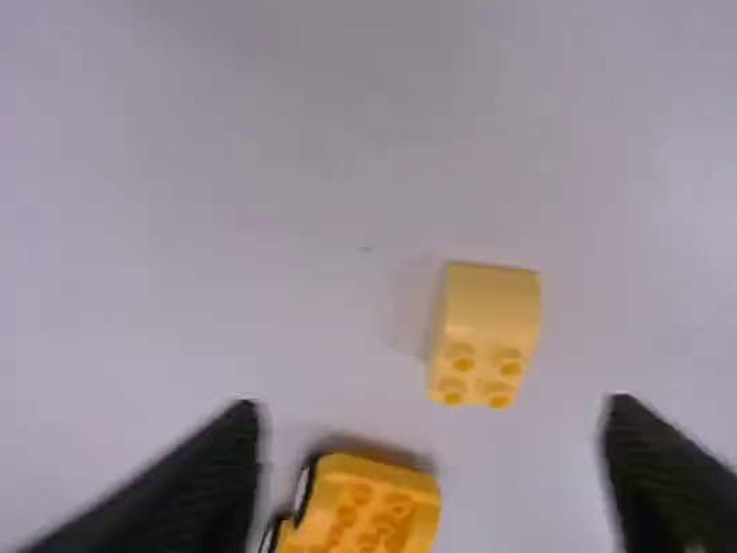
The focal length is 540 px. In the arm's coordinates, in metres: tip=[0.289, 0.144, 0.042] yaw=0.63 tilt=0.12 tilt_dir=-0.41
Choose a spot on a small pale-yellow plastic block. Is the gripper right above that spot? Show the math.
Small pale-yellow plastic block: pixel (486, 335)
Spot straight below the gripper: (420, 206)
Offset right in the picture ≈ 0.020 m
Offset up in the picture ≈ -0.038 m
Picture right, in the arm's axes = (cos(yaw), sin(yaw)) = (cos(0.63), sin(0.63)) = (0.808, 0.589)
Picture up, in the arm's axes = (-sin(yaw), cos(yaw)) = (-0.589, 0.808)
Move = offset right × picture right + offset up × picture up = 0.020 × (0.808, 0.589) + (-0.038) × (-0.589, 0.808) = (0.039, -0.019) m
New position = tip + move = (0.289, 0.144) + (0.039, -0.019) = (0.328, 0.125) m
Distance to move = √(0.039² + (-0.019)²) = 0.043 m
Lined up (within 0.02 m)? 0.043 ≥ 0.02, so no
